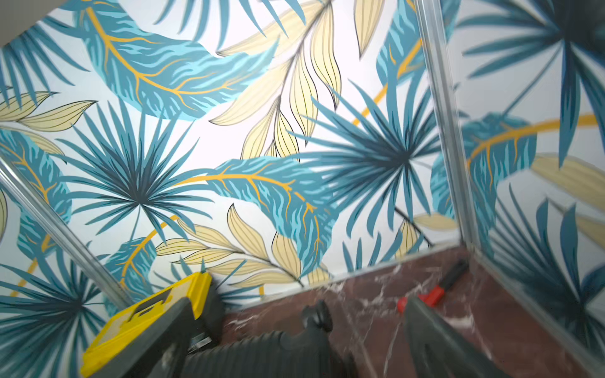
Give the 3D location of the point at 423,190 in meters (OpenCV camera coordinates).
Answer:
(0.364, 0.011, 0.610)

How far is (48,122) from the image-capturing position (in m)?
0.609

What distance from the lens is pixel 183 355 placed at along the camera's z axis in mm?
87

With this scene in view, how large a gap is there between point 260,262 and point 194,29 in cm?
64.7

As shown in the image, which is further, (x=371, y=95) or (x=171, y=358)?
(x=371, y=95)

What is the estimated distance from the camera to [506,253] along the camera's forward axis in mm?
507

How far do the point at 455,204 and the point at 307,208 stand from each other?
42.2cm

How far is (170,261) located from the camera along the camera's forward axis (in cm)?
76.1

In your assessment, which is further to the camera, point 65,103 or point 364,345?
point 65,103

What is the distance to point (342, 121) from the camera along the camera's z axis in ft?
1.837

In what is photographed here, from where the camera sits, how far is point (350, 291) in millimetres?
631

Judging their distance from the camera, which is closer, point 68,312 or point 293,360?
point 293,360

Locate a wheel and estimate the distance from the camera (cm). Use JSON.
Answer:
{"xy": [317, 316], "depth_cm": 36.3}

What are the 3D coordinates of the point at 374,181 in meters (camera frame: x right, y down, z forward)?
(0.222, -0.013, 0.612)

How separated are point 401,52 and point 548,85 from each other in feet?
0.921

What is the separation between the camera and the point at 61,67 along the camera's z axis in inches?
21.98

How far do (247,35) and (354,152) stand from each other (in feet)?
1.253

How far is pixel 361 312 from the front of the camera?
0.561 metres
